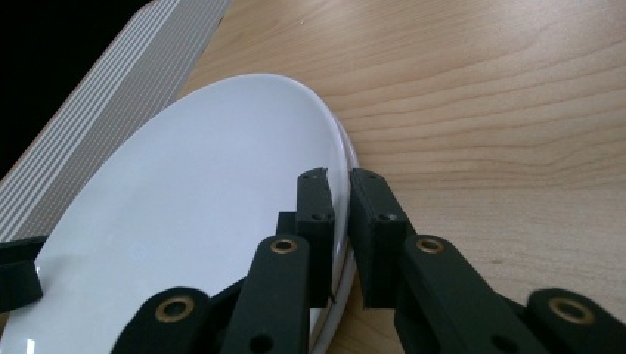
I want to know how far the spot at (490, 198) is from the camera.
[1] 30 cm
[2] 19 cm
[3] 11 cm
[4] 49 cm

3

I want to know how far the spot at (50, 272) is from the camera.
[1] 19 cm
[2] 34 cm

1

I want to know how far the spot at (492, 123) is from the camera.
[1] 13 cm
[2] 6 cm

1

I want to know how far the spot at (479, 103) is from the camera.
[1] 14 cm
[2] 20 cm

1

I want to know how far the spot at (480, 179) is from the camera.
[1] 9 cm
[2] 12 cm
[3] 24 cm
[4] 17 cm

2

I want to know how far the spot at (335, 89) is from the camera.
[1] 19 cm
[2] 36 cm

1

